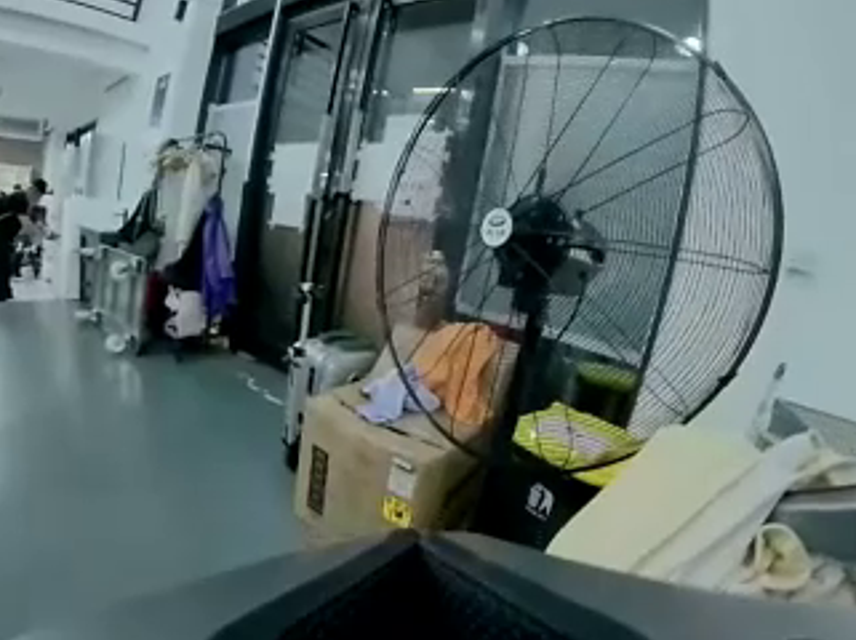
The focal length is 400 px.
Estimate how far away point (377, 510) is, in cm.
111.6
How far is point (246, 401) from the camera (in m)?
2.15
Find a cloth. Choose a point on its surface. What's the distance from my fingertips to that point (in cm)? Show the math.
Where the fingertips would meet: at (436, 520), depth ≈ 11.0 cm
Cloth: at (457, 361), depth ≈ 135.3 cm
Ahead = object depth − fingertip depth = 135.3 − 11.0 = 124.3 cm
Right of the fingertips ≈ 15.6 cm
Down from the fingertips ≈ 3.7 cm
Straight-line distance = √(ahead² + right² + down²) = √(124.3² + 15.6² + 3.7²) = 125.3 cm
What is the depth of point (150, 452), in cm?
151.3
